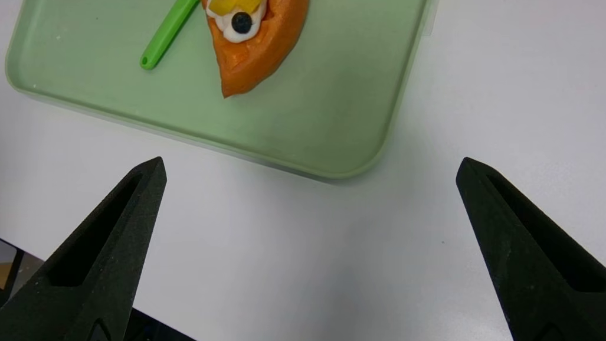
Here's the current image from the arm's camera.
Say the depth of the green handle near <167, 29>. Answer in millimetres. Format: JSON
Answer: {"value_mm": 309}
How far is the green tray near <320, 119> from me, looking through this camera? Answer in millimetres. Format: JSON
Answer: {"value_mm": 273}
Depth of the surface at <4, 228> from the viewer? Answer in millimetres. Format: JSON
Answer: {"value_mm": 348}
What's the z-distance of the surface at <419, 292> from the camera? Answer in millimetres. Format: JSON
Answer: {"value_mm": 238}
Give the depth of the surface at <405, 97> relative to the camera. Answer in millimetres. Format: JSON
Answer: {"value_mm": 260}
Which is more close to camera, the surface at <179, 79> or the surface at <53, 302>? Format: JSON
Answer: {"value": "surface at <53, 302>"}
Ranking the surface at <388, 252> and the surface at <100, 133> by distance from the camera, which comes out farther? Format: JSON
Answer: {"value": "surface at <100, 133>"}
How far does the surface at <100, 133> sit from the green handle near <167, 29>? Answer in millimetres. Format: JSON
Answer: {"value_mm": 109}
